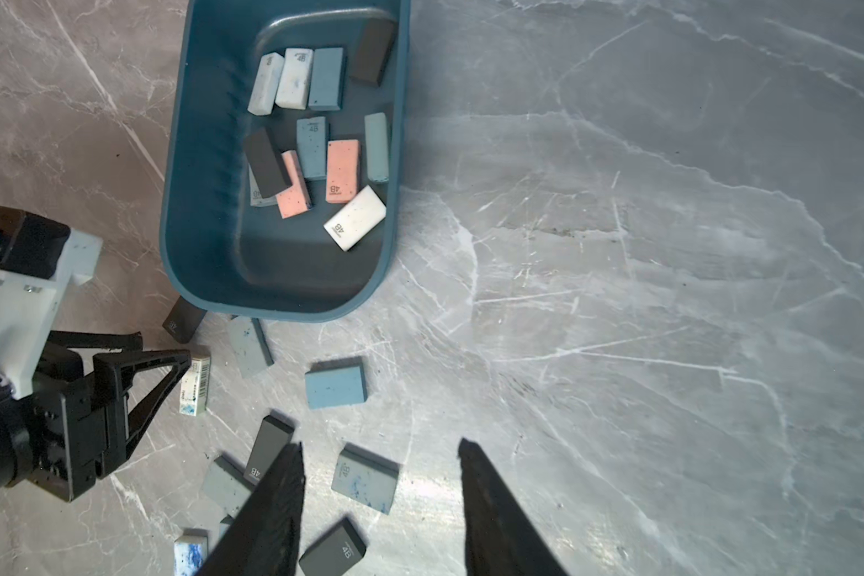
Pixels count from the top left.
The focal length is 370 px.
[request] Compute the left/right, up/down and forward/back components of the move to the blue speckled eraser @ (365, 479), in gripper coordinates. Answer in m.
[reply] left: 0.012, then down: 0.162, then forward: 0.105
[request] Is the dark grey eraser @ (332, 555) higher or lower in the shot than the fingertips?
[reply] Lower.
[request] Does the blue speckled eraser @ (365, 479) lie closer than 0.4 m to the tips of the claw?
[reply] Yes.
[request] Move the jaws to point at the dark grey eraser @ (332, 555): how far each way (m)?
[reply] left: 0.036, then down: 0.209
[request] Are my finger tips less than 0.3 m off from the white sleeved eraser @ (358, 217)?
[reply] Yes.
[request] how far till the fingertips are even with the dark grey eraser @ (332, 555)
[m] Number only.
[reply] 0.083
